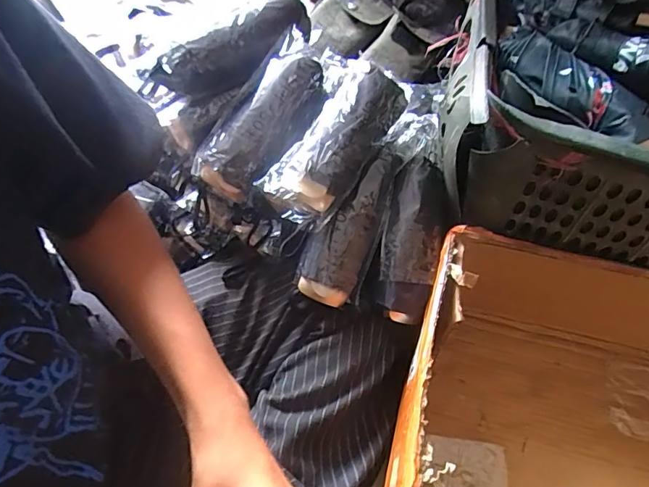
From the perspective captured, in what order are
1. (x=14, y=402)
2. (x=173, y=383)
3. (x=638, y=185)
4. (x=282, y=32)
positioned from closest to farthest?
(x=14, y=402)
(x=173, y=383)
(x=638, y=185)
(x=282, y=32)

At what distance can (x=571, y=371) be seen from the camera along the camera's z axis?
57.2 cm

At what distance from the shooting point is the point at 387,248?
1.510ft

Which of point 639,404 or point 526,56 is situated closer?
point 526,56

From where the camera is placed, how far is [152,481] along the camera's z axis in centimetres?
37.5

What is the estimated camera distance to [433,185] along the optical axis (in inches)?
18.94

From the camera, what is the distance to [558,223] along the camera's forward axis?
445 mm

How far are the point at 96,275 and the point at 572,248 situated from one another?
17.28 inches

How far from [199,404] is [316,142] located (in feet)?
0.824

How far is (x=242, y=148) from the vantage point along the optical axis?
0.457 meters

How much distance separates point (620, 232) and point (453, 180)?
16.5 centimetres

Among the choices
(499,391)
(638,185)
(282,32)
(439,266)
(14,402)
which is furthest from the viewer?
(499,391)

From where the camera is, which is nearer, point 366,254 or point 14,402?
point 14,402

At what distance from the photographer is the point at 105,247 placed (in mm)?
345

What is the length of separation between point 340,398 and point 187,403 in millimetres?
179

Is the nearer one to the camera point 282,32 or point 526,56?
point 526,56

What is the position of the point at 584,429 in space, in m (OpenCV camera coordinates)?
(0.309, 0.220, 0.536)

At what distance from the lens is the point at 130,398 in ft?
1.273

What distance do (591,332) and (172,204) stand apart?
55.2 centimetres

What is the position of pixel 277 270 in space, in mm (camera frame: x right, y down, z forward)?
(-50, 29, 502)

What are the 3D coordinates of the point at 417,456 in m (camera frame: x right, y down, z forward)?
(0.072, 0.164, 0.357)

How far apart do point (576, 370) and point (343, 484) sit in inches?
13.47

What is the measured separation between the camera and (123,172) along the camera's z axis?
1.121ft
